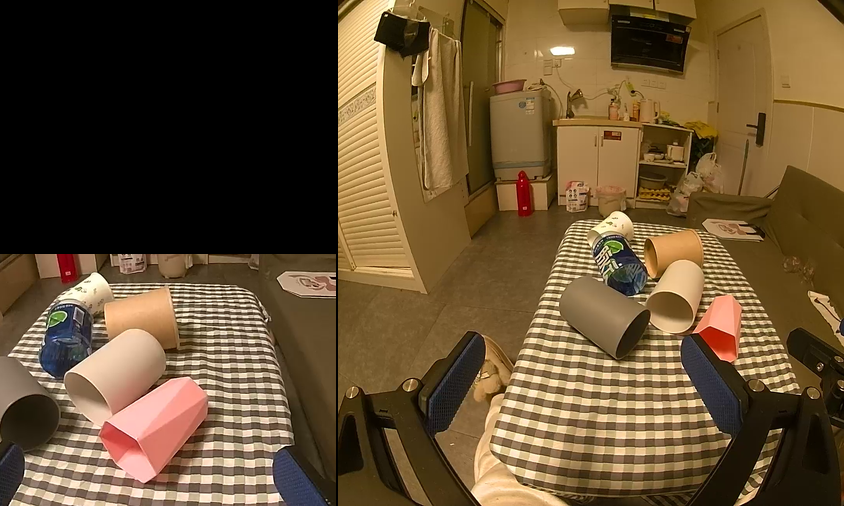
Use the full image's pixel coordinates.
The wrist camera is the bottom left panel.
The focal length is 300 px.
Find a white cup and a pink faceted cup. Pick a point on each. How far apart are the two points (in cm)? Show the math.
White cup: pixel (112, 373), depth ≈ 29.0 cm
Pink faceted cup: pixel (154, 426), depth ≈ 24.1 cm
Gap in the image plane ≈ 5.7 cm
Depth gap = 29.0 - 24.1 = 4.9 cm
Straight-line distance = √(gap in the image plane² + depth gap²) = √(5.7² + 4.9²) = 7.5 cm
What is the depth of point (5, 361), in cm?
31.2
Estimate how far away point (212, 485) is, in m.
0.246
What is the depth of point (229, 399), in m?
0.330
